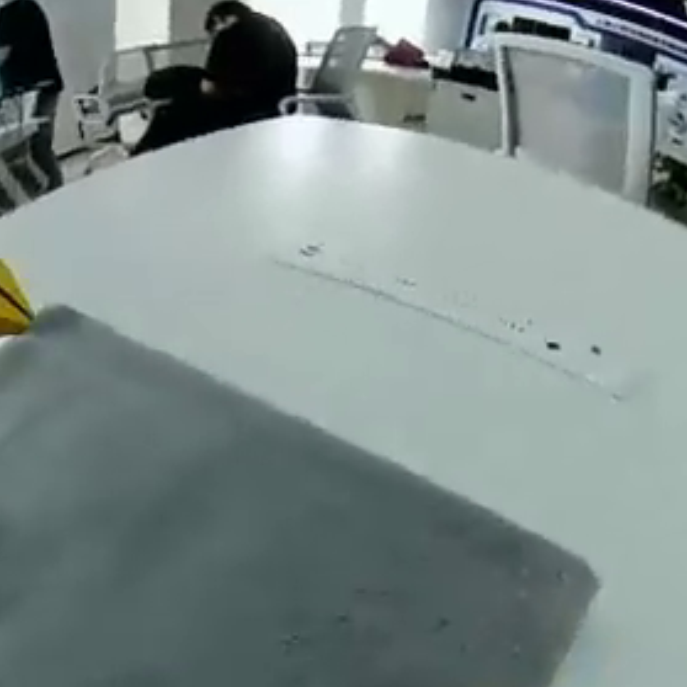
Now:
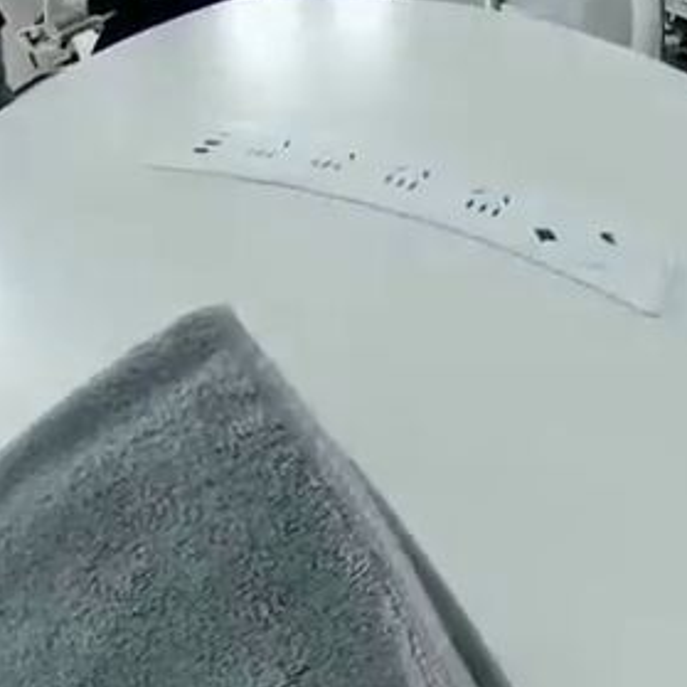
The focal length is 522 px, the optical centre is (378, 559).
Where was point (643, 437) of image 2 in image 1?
[617, 466]
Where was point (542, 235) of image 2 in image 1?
[550, 345]
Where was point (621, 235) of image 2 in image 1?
[606, 348]
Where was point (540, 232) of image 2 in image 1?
[548, 344]
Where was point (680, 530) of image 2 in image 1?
[644, 518]
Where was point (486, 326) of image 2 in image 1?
[517, 396]
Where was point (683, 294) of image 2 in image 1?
[645, 386]
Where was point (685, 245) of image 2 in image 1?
[650, 355]
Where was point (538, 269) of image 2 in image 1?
[548, 366]
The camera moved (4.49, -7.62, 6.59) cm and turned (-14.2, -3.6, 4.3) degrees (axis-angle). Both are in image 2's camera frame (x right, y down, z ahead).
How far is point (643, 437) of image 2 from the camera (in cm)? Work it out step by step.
Match in image 1: (617, 466)
Lens distortion: too large to triangulate
Estimated depth ≈ 15.5 cm
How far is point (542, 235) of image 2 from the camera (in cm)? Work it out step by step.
Match in image 1: (550, 345)
Lens distortion: too large to triangulate
Estimated depth ≈ 18.9 cm
